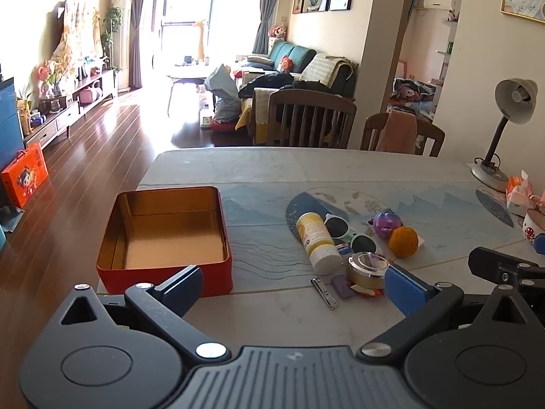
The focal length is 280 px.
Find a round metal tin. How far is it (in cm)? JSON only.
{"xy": [367, 269], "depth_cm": 39.1}
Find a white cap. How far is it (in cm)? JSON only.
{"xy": [325, 260], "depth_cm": 40.2}
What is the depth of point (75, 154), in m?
2.085
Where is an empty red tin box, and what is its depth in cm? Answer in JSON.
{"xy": [166, 239], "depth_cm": 43.3}
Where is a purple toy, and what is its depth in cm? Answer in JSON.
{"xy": [388, 223], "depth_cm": 49.3}
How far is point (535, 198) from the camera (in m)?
0.586
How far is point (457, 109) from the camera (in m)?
1.226
